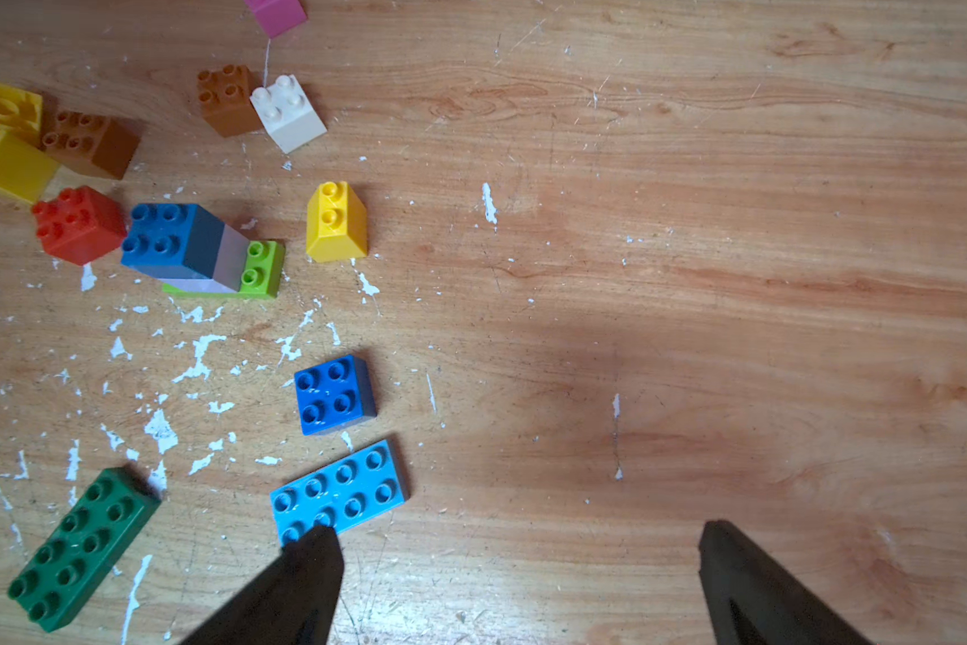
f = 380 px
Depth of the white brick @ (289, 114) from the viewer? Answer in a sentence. Judging by eye, the white brick @ (289, 114) is 9.5 inches from the camera.
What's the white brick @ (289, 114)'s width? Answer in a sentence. Edge to edge, the white brick @ (289, 114) spans 1.3 inches.
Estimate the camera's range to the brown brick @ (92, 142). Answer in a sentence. The range from the camera to the brown brick @ (92, 142) is 9.5 inches.
